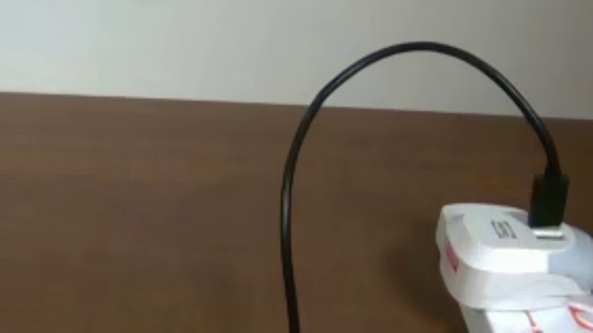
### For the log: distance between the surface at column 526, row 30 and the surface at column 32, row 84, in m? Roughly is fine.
0.43

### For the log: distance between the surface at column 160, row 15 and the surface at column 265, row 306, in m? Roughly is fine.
0.31

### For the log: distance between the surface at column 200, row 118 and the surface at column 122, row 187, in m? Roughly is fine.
0.13

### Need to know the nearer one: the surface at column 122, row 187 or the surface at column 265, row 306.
surface at column 265, row 306

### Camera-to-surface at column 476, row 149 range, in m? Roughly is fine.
0.58

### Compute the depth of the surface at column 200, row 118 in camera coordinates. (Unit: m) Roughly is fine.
0.59

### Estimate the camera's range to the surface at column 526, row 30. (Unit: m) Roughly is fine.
0.61

